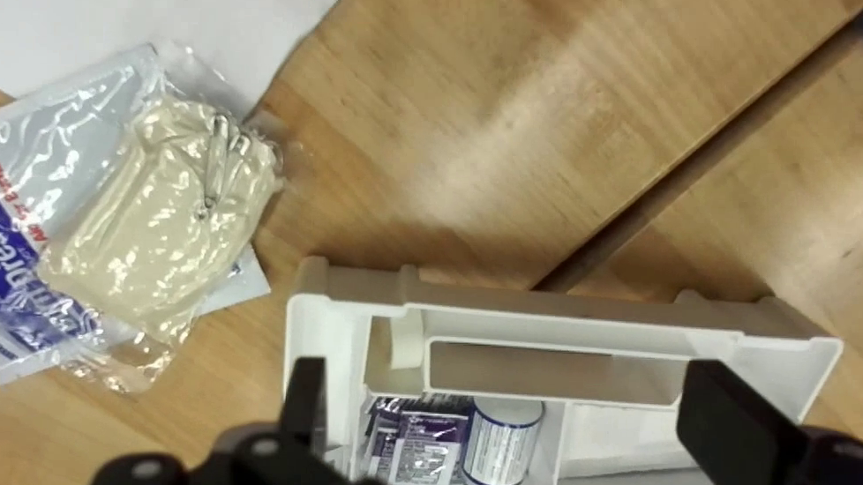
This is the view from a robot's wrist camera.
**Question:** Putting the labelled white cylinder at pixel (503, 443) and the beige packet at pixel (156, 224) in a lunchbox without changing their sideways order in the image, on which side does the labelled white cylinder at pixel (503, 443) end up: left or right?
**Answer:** right

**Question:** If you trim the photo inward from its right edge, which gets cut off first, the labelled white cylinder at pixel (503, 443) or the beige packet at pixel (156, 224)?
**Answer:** the labelled white cylinder

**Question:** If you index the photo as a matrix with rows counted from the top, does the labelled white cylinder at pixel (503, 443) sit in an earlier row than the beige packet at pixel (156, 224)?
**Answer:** no

